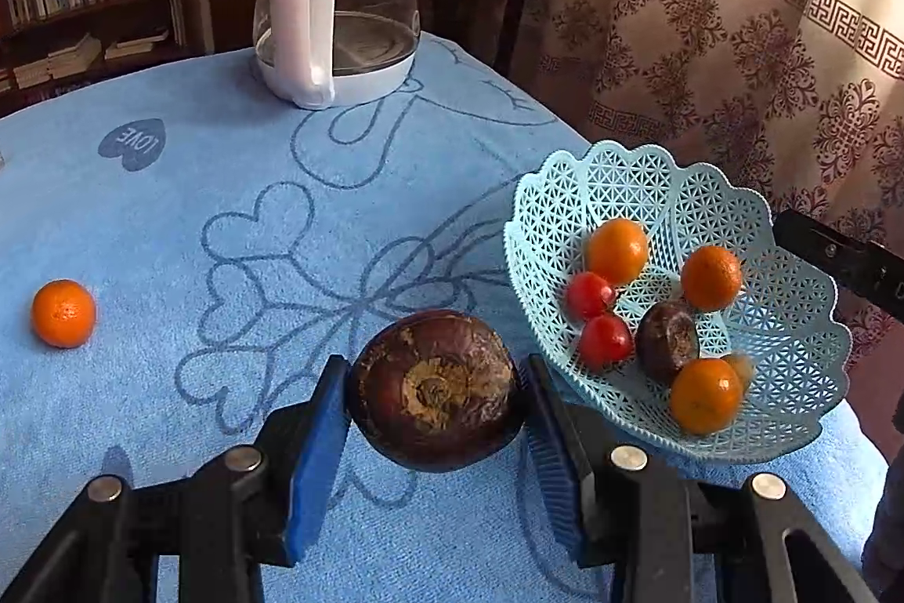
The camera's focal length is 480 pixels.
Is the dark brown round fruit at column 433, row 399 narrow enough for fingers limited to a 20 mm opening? No.
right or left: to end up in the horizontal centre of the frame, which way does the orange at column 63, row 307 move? Right.
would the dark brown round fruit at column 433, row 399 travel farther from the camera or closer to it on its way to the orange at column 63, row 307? Farther.
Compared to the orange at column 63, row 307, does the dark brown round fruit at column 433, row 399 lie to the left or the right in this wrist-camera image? Right.
